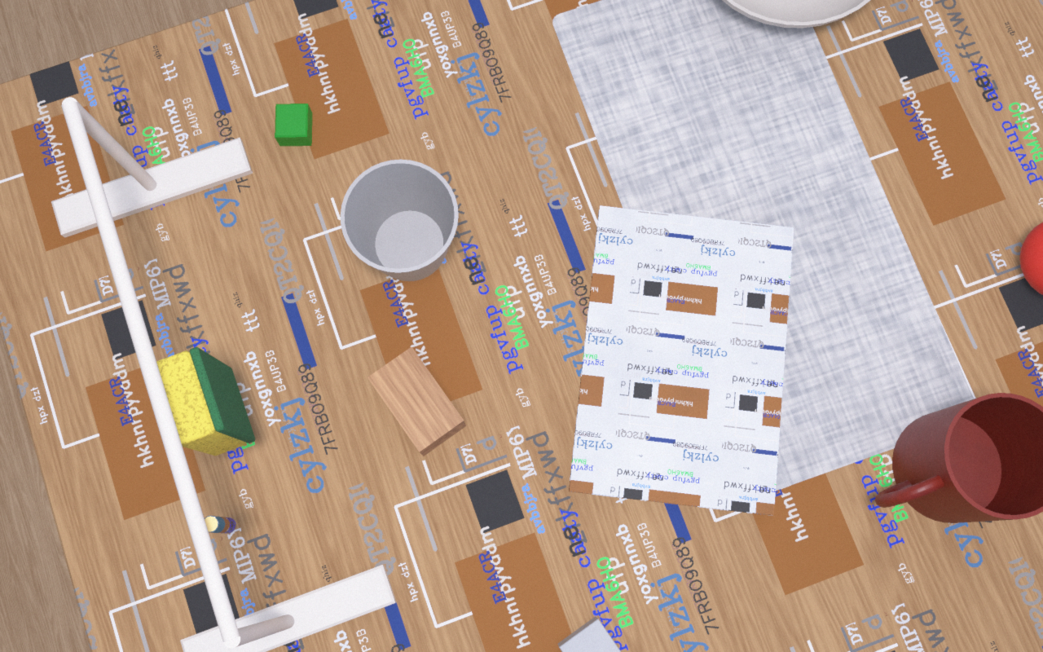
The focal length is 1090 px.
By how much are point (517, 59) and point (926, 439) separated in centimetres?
44.8

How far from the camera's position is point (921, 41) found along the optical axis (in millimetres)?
925

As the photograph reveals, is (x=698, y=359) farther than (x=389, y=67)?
No

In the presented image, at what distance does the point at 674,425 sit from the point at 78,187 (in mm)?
523

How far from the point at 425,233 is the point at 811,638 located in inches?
17.18

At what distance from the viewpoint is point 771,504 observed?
0.83m

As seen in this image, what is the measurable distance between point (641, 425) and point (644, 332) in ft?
0.24

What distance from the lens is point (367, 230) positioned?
862mm

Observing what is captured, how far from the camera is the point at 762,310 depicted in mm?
864

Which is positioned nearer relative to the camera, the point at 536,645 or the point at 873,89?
the point at 536,645

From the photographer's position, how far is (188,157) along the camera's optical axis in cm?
88.9

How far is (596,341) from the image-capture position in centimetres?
85.9

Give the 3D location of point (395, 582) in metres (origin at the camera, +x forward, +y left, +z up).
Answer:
(0.833, 0.096, -0.196)

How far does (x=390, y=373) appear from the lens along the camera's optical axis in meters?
0.83

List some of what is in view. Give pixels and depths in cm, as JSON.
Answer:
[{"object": "cup", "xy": [400, 218], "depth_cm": 88.7}, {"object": "mug", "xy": [979, 461], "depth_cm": 84.9}]

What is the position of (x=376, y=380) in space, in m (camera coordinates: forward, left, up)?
(0.826, 0.110, -0.041)

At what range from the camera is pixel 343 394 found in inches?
33.95

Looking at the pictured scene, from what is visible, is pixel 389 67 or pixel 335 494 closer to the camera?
pixel 335 494
